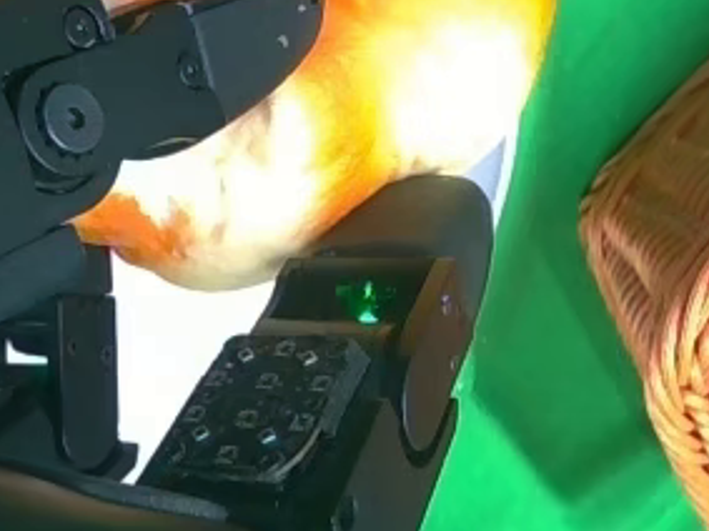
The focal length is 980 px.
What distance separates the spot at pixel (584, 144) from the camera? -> 0.295 m.
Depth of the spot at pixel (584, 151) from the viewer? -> It's roughly 0.296 m from the lens.
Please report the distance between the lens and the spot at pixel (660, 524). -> That's 0.406 m.
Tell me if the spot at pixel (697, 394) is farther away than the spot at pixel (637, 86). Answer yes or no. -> no
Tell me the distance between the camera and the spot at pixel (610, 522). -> It's about 0.388 m away.
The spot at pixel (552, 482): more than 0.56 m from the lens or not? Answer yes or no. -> no
